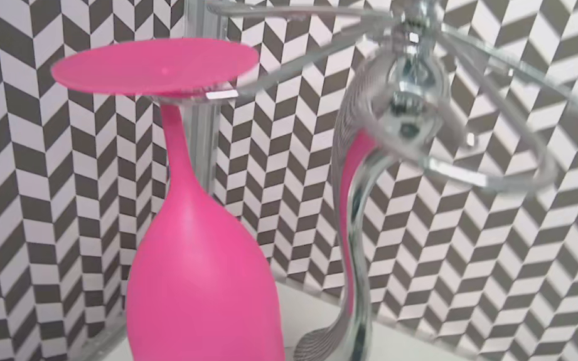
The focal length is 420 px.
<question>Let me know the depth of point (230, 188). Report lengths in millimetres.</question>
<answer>It's 523 mm away.</answer>
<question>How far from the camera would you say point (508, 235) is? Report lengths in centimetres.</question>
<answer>42.7 cm from the camera.</answer>
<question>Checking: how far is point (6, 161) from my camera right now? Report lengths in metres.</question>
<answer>It's 0.308 m away.</answer>
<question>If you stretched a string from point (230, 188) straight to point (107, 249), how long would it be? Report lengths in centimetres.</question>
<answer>approx 15.6 cm</answer>
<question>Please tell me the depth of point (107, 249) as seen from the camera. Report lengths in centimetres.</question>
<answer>About 43.9 cm.</answer>
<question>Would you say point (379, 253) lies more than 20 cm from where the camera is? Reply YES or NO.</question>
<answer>YES.</answer>
